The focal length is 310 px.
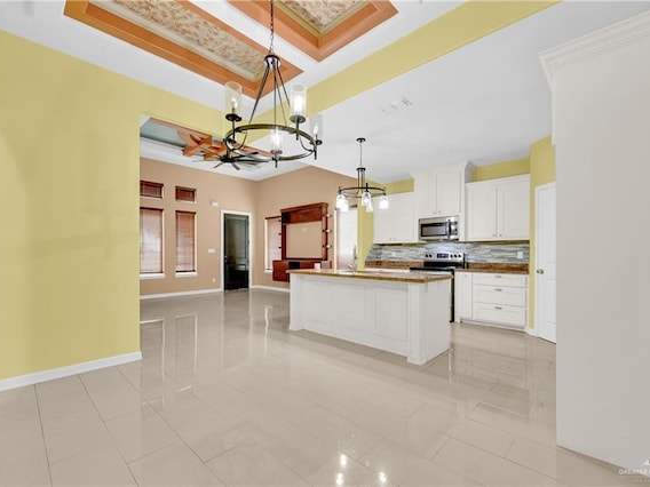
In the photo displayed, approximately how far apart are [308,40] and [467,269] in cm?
417

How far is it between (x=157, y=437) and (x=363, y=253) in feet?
17.1

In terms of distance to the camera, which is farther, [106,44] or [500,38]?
[106,44]

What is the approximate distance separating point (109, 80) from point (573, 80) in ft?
12.9

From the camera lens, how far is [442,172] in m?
5.43

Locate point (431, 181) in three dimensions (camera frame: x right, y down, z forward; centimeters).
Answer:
(192, -113, 556)

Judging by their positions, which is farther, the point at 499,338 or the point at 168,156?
the point at 168,156

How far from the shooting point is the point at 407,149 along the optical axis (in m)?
4.52

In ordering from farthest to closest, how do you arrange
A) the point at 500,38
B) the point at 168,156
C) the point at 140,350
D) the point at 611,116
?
the point at 168,156
the point at 140,350
the point at 500,38
the point at 611,116

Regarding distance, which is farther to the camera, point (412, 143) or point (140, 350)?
point (412, 143)

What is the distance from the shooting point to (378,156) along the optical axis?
190 inches

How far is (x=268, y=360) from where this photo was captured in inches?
127

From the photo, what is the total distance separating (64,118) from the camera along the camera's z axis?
282 cm

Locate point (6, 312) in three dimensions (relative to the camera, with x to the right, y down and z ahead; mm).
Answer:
(-2712, 589, 2530)

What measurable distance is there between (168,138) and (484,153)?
230 inches

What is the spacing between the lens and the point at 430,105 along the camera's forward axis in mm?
3183

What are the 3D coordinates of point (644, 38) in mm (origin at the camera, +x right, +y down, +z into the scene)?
(1707, -1098, 1672)

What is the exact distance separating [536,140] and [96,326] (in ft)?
18.8

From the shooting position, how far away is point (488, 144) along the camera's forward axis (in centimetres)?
434

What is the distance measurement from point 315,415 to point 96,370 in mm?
2271

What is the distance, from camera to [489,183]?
5.02 meters

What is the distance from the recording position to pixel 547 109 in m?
3.28

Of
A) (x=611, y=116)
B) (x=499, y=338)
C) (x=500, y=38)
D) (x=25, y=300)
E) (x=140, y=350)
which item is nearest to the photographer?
(x=611, y=116)
